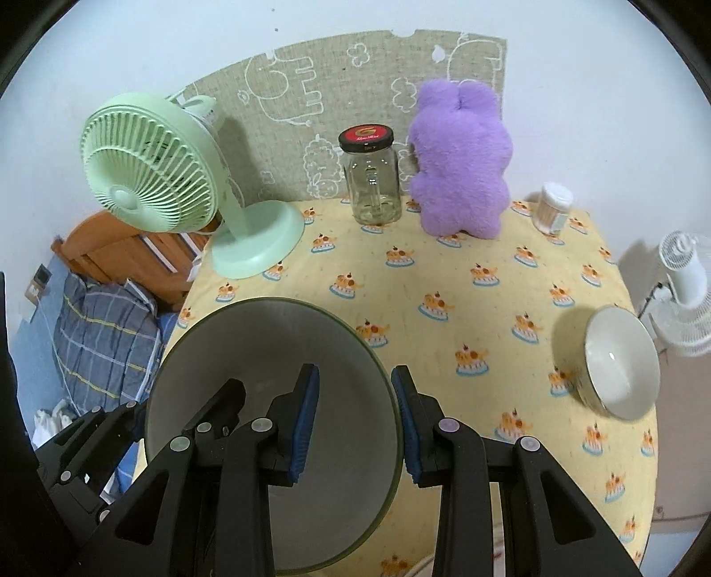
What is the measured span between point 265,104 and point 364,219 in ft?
0.801

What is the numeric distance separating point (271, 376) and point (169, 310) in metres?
0.945

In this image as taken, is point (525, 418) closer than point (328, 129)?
Yes

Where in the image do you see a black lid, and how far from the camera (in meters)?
(366, 139), 0.294 meters

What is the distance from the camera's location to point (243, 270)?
388 mm

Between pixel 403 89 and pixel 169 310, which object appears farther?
pixel 169 310

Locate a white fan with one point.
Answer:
(687, 289)

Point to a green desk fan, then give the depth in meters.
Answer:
(151, 178), 0.188 meters

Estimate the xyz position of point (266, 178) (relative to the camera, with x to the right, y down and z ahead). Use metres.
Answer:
(-0.159, -0.229, 0.445)

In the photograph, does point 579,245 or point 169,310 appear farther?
point 169,310

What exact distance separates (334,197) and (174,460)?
0.473 meters

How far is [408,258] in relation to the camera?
0.357m

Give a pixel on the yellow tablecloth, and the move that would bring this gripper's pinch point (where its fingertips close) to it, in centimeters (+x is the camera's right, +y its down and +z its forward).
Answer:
(445, 275), offset (11.5, -7.3, 20.5)

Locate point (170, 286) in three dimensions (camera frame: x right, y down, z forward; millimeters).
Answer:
(-605, -60, 760)

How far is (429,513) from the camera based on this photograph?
0.194 metres

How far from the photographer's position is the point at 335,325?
0.377 feet

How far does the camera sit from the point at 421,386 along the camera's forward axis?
0.267 m

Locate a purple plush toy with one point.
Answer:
(462, 164)

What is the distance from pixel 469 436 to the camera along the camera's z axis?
0.228ft

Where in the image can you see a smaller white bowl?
(620, 362)

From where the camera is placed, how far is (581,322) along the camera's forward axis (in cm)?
26.2

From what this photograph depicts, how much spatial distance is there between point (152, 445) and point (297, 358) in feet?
0.312

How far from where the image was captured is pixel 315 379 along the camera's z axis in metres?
0.111
